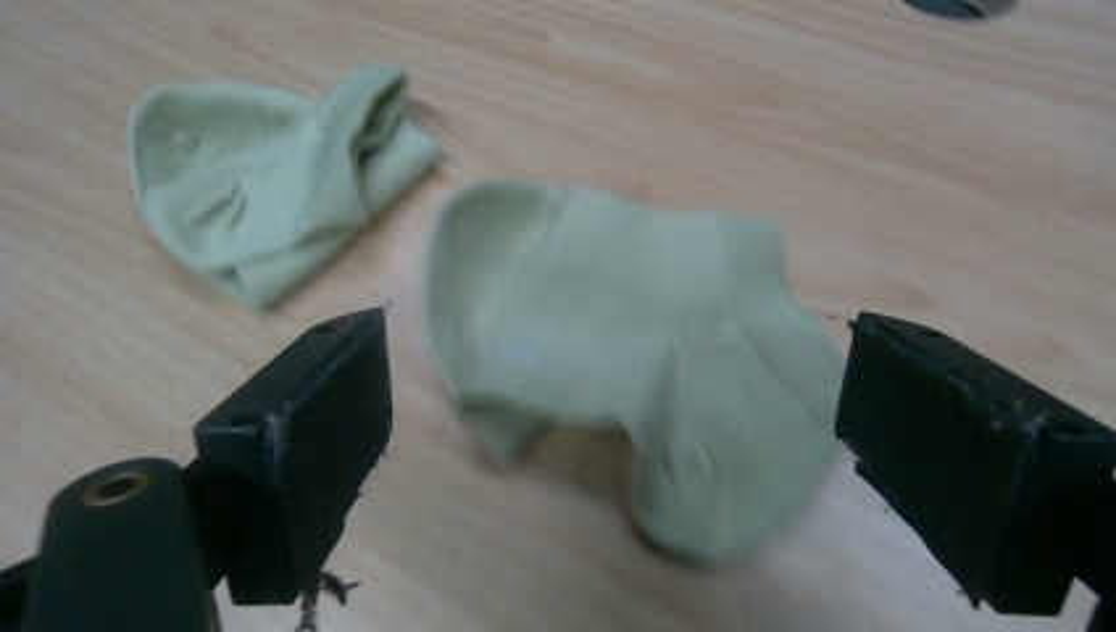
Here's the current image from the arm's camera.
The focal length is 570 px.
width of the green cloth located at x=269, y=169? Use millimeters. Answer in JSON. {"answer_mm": 89}
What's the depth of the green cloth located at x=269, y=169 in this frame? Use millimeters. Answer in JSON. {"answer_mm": 197}
